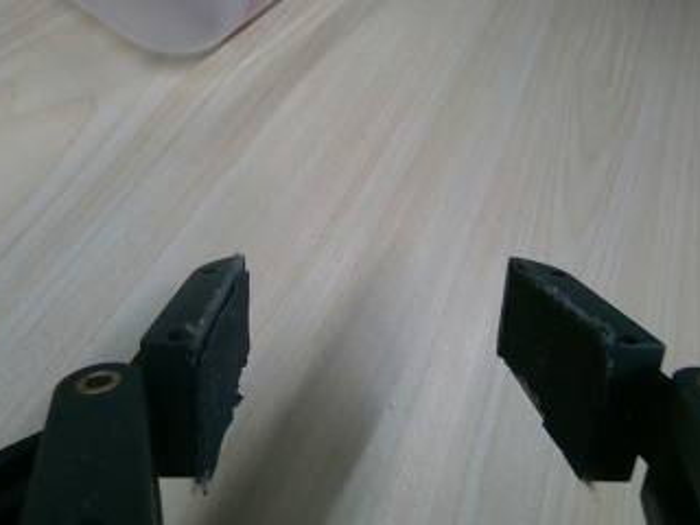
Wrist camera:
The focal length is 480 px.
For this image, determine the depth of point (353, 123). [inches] Roughly 6.9 inches.
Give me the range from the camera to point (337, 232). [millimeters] It's about 152 millimeters away.
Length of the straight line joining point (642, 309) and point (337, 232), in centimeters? It's about 11.6 centimeters.
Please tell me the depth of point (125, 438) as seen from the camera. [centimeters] Approximately 5.5 centimeters.
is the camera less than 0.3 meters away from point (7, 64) yes
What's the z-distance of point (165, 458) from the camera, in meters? I'd estimate 0.070 meters.
